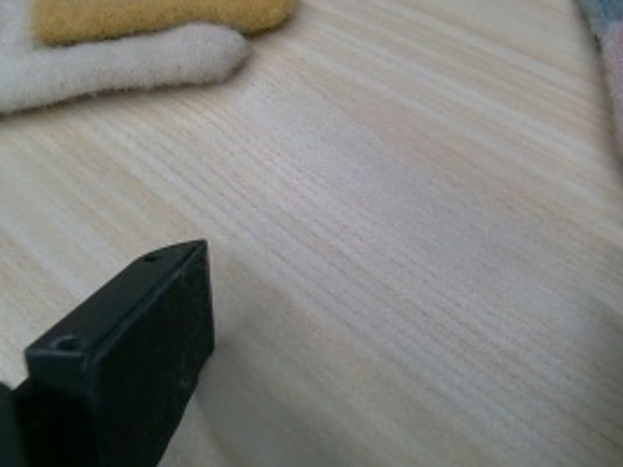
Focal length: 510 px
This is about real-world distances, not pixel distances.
(1) Give me the direct distance from the spot at pixel column 190, row 75 to the spot at pixel column 467, row 433.
Solution: 108 millimetres.
(2) How far is the spot at pixel column 593, row 22 away from the spot at pixel column 232, row 197?
Solution: 106 millimetres.
(3) From the camera, how far is the spot at pixel column 467, row 433?
Solution: 91 millimetres.
(4) The spot at pixel column 190, row 75 is how far from the camera?
Solution: 136 millimetres.
